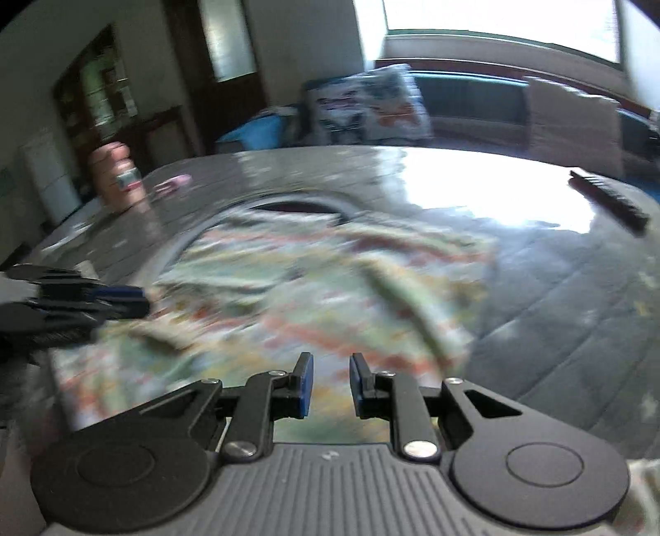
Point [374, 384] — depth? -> Roughly 9.8 cm.
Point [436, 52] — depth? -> Roughly 174.3 cm.
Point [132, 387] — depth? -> Roughly 20.5 cm.
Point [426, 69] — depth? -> Roughly 165.8 cm.
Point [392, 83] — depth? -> Roughly 136.4 cm.
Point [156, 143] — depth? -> Roughly 259.4 cm.
